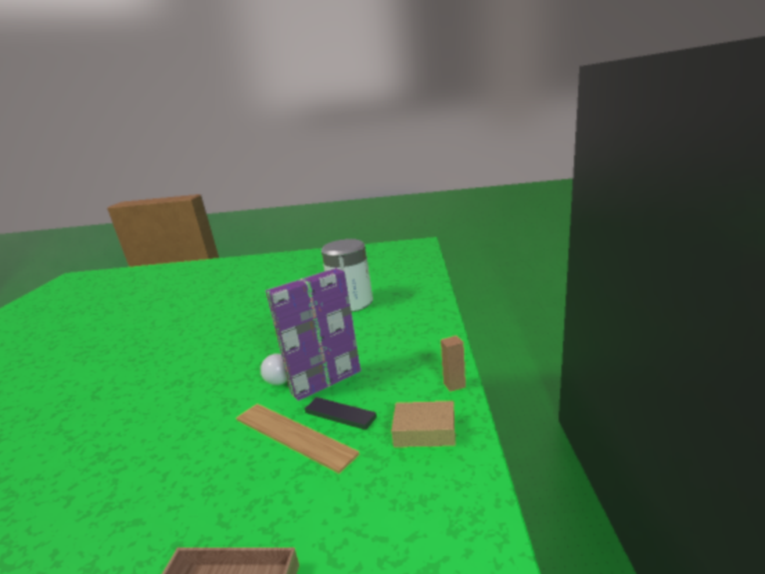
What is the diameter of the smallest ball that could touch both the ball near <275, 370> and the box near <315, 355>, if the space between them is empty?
Approximately 18 mm
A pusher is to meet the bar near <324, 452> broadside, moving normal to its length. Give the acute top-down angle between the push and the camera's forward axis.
Approximately 39 deg
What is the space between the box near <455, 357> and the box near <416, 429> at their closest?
Approximately 47 mm
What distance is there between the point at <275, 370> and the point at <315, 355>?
Approximately 62 mm
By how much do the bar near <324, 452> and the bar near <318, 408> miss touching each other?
Approximately 19 mm
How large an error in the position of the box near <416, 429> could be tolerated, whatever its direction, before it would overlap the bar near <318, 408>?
Approximately 25 mm
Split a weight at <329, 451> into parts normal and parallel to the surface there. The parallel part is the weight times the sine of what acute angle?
Approximately 0 deg
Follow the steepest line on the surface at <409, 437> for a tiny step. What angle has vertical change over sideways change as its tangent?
Approximately 88 deg
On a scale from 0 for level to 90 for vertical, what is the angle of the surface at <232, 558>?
Approximately 88 deg
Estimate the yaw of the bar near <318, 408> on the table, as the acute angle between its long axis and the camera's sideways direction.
Approximately 30 deg
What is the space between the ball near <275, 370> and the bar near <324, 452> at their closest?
Approximately 34 mm
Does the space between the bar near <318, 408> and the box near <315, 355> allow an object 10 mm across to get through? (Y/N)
Y
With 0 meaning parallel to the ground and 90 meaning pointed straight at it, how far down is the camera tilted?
Approximately 22 deg
